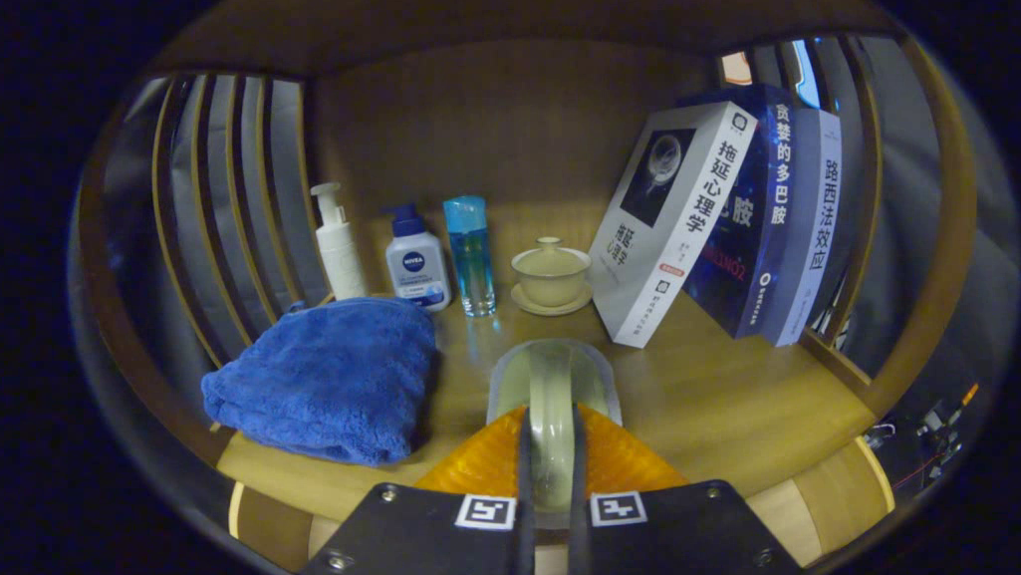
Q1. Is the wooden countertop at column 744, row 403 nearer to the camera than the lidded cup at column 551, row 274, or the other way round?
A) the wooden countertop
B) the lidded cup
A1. A)

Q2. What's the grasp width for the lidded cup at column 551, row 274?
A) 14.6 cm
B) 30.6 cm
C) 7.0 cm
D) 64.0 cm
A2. C)

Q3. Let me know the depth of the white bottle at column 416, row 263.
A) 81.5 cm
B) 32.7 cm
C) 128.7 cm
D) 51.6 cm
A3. B)

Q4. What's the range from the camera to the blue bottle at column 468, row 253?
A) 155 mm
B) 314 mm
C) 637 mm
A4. B)

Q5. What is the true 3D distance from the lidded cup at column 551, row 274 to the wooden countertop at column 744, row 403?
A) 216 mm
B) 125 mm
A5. A)

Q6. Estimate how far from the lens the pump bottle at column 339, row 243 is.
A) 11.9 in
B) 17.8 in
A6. A)

